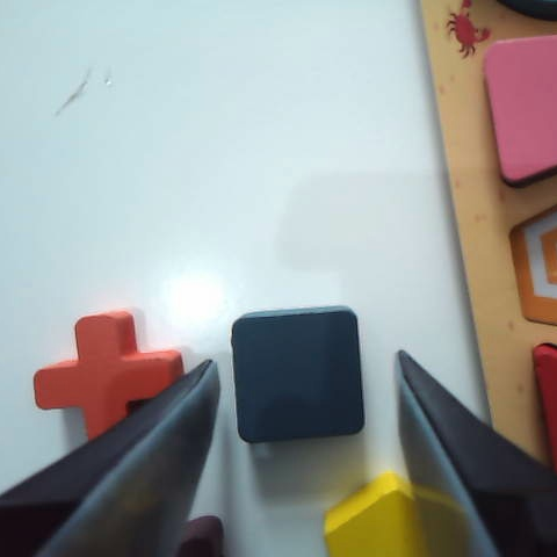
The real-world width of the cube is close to 3 centimeters.
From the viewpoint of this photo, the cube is 13 centimeters away.
